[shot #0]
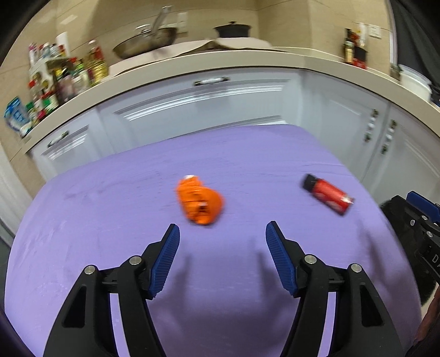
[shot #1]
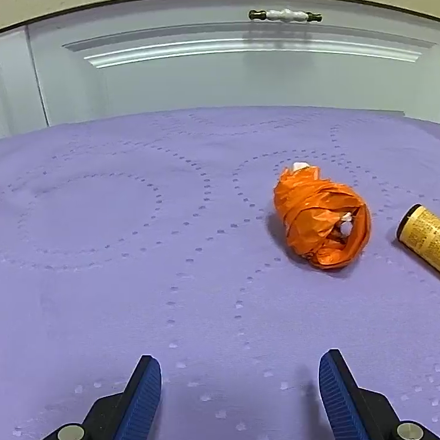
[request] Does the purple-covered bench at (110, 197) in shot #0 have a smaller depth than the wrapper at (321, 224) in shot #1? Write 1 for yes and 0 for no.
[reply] 0
